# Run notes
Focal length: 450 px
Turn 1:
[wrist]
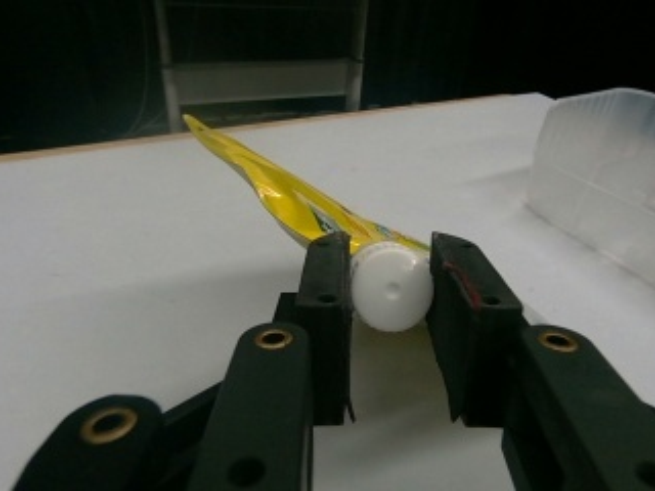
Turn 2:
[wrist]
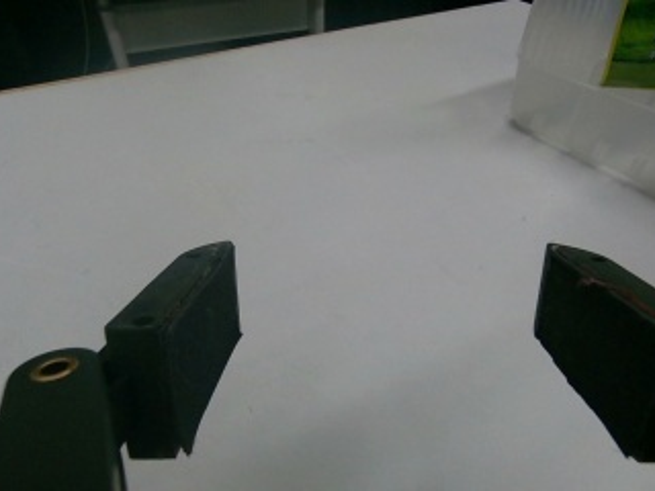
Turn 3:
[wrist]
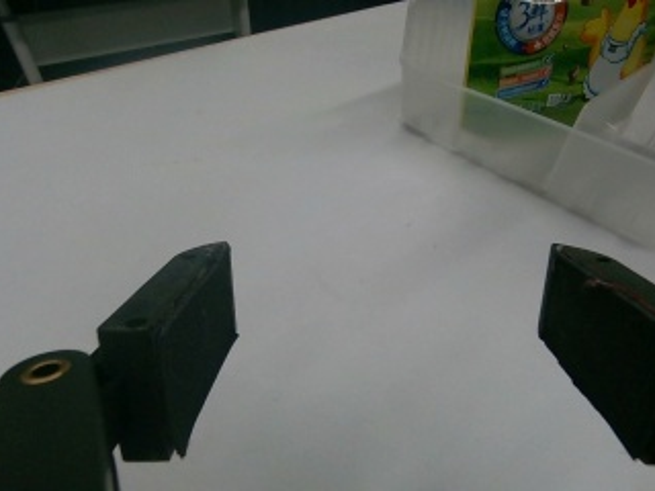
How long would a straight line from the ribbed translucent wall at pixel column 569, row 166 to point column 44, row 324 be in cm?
roughly 29.5 centimetres

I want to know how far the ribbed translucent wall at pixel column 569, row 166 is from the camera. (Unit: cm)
roughly 26.1 centimetres

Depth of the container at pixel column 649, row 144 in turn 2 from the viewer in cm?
roughly 26.3 centimetres

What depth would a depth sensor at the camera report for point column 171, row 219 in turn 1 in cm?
roughly 34.8 centimetres

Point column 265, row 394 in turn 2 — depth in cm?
roughly 17.8 centimetres

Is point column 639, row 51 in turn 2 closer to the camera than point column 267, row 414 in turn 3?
no

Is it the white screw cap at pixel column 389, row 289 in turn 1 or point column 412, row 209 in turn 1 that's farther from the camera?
point column 412, row 209 in turn 1

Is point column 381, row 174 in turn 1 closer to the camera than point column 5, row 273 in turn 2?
no

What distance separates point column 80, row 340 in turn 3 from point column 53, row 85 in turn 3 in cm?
roughly 29.4 centimetres

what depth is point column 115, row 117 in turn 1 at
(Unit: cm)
roughly 169.6 centimetres

